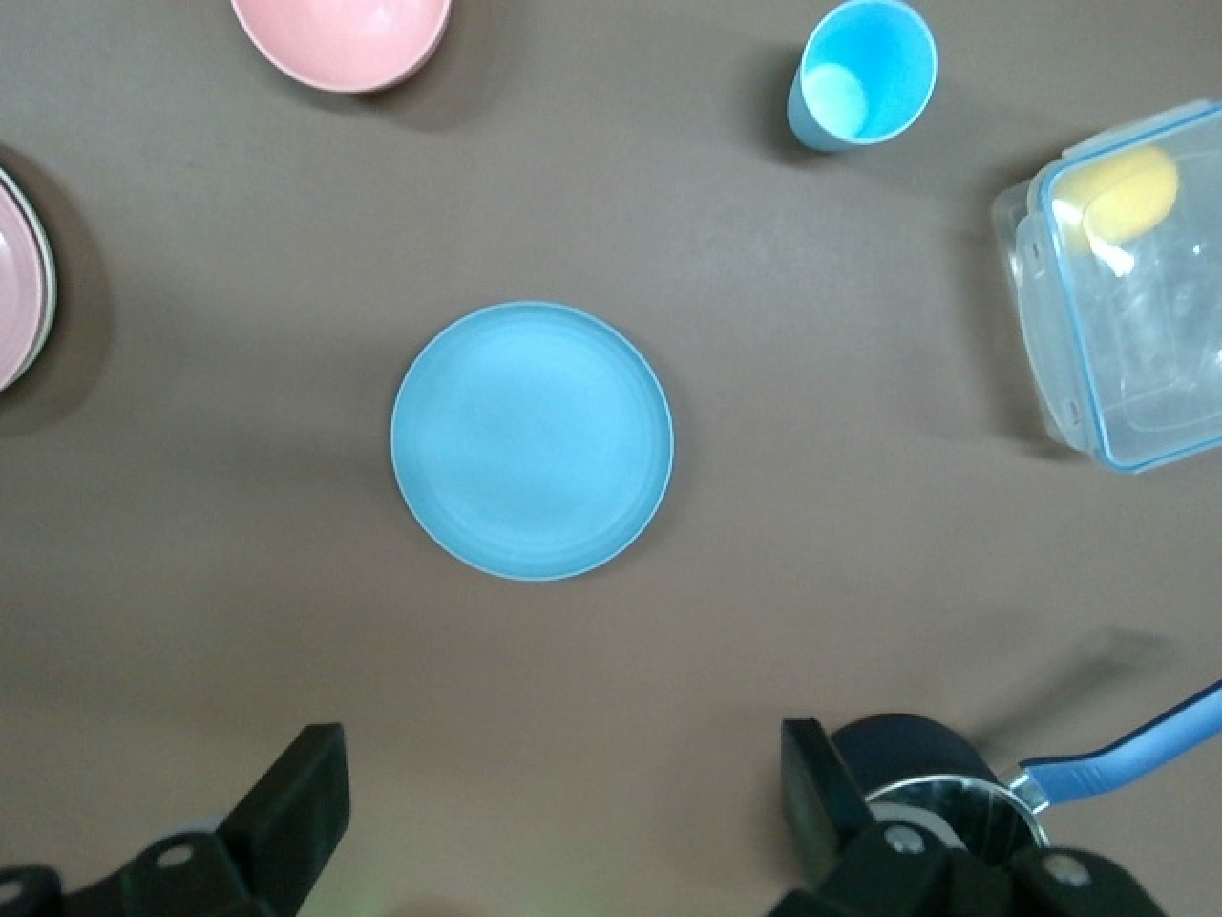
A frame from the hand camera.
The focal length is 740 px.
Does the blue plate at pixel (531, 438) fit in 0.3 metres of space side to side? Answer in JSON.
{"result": true}
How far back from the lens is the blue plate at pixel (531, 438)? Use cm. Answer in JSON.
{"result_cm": 54}
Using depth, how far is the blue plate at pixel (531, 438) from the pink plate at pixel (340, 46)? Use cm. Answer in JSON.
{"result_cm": 29}
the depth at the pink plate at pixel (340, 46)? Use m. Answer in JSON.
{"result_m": 0.48}
